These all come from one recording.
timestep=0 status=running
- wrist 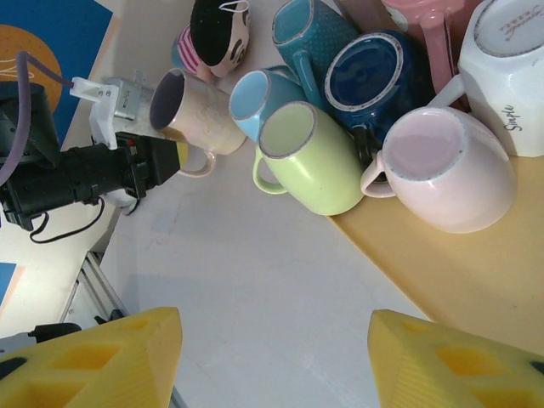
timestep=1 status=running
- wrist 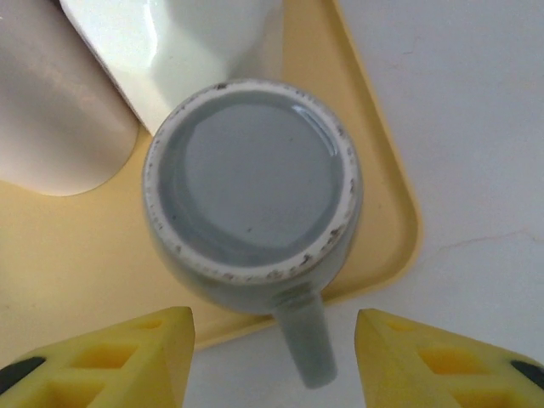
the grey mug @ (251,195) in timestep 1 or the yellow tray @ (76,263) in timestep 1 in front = the grey mug
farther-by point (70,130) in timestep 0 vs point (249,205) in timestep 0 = 20.0 centimetres
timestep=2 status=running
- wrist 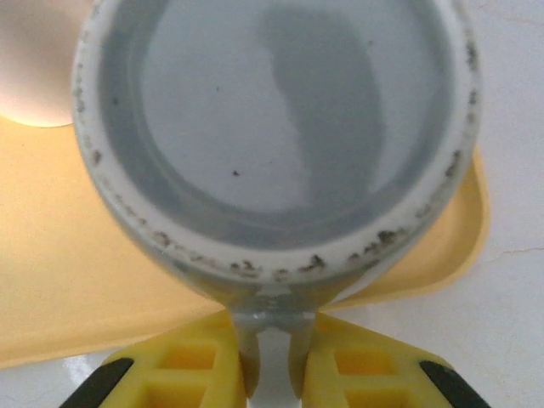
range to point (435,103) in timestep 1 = 19.8 centimetres
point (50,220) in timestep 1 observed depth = 17.8 centimetres
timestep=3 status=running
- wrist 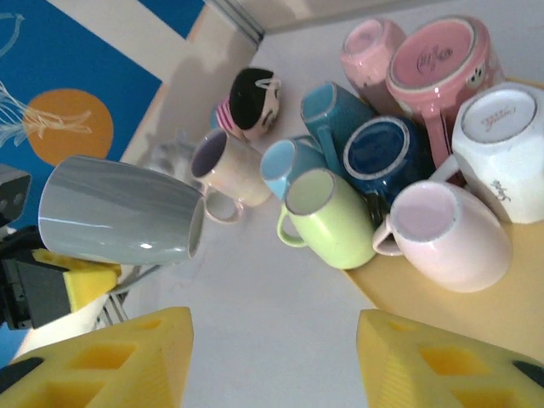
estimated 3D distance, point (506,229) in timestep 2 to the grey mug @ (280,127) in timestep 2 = 13.9 centimetres
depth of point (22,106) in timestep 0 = 27.0 centimetres
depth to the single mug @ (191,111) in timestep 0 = 41.4 centimetres
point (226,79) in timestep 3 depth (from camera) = 83.4 centimetres
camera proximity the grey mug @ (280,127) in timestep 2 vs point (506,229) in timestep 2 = the grey mug @ (280,127) in timestep 2
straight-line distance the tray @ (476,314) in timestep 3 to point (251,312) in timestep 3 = 28.4 centimetres
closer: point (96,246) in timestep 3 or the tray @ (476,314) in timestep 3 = point (96,246) in timestep 3
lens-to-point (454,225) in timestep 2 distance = 13.8 centimetres
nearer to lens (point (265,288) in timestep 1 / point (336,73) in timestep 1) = point (265,288) in timestep 1
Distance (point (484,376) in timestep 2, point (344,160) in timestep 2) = 14.3 centimetres
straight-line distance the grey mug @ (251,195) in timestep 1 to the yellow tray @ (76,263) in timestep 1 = 13.9 centimetres
